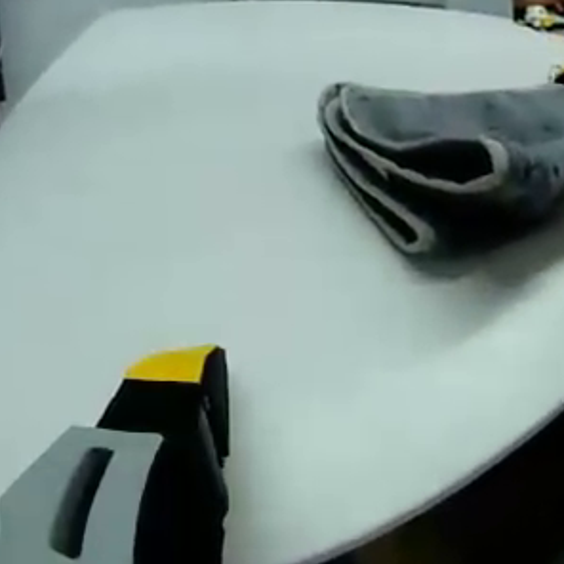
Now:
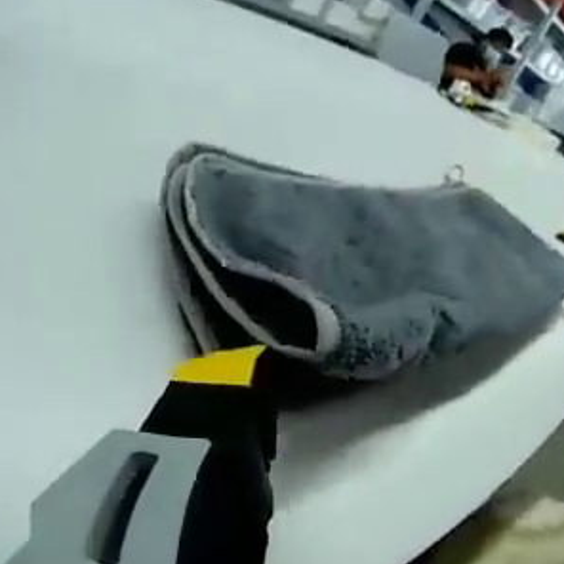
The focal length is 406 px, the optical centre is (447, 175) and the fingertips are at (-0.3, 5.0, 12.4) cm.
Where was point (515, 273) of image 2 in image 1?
out of view
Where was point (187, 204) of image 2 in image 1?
[348, 121]
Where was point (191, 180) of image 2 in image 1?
[345, 104]
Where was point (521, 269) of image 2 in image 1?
out of view
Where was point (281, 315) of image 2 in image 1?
[455, 165]
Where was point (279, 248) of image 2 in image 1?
[434, 139]
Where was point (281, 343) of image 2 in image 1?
[460, 184]
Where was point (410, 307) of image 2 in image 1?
[557, 145]
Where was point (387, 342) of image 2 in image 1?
[546, 162]
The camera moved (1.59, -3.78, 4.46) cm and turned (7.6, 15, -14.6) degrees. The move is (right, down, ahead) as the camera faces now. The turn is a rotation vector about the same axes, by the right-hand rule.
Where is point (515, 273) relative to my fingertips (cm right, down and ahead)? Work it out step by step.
Same point in image 1: out of view, so can't triangulate
Depth: about 33.0 cm
Right of the camera: about 5.7 cm
Down from the camera: about 8.3 cm
From the fingertips = (right, down, depth) - fingertips = (5.7, 8.3, 33.0) - (-0.3, 5.0, 12.4) = (6.0, 3.3, 20.6) cm
Between the fingers? no
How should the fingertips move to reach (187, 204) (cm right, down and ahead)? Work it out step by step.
Same point in image 1: (348, 121)
Lens distortion: too large to triangulate
Depth: about 16.4 cm
Right of the camera: about -12.3 cm
Down from the camera: about 1.4 cm
From the fingertips = (right, down, depth) - fingertips = (-12.3, 1.4, 16.4) - (-0.3, 5.0, 12.4) = (-12.0, -3.6, 4.0) cm
Between the fingers? no
